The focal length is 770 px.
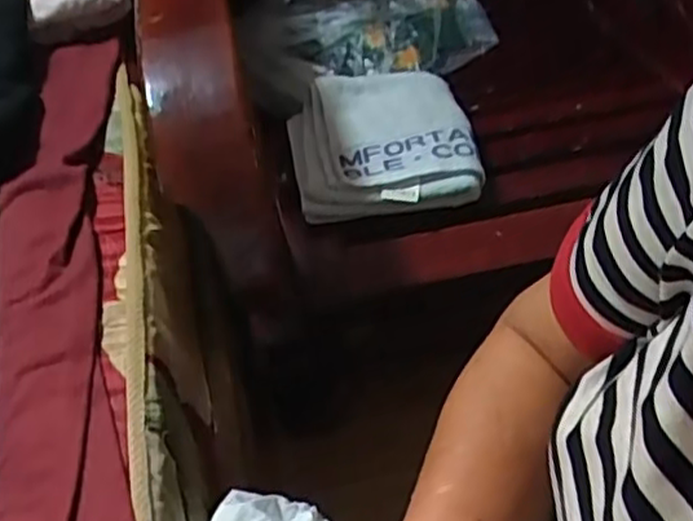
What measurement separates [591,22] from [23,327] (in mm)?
752

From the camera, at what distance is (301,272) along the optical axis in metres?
0.72

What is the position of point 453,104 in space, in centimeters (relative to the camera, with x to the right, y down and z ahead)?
(10.5, -15.4, 75.6)

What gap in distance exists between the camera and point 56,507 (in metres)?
0.47

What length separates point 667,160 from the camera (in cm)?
31.1

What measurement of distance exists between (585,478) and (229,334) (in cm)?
44.5

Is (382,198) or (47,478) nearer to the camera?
(47,478)

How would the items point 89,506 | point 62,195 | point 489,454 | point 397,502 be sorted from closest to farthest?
point 489,454, point 89,506, point 62,195, point 397,502

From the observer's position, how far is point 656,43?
0.84m

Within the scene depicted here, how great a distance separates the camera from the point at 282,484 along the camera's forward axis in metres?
0.88

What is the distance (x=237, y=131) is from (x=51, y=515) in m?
0.28

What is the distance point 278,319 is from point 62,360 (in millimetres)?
219

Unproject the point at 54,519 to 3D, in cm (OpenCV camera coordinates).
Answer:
(-17.5, 15.5, 46.9)

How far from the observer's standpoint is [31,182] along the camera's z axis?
641 mm

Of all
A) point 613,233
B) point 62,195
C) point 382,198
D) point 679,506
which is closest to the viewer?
point 679,506

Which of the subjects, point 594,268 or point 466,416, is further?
point 466,416

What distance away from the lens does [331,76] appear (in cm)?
78.8

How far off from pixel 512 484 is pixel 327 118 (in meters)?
0.48

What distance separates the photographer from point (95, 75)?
2.434ft

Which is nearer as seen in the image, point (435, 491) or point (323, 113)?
point (435, 491)

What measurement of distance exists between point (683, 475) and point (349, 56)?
68.3 cm

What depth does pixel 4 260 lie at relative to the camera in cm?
58.5

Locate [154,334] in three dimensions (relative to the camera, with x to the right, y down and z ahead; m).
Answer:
(-0.143, 0.055, 0.580)
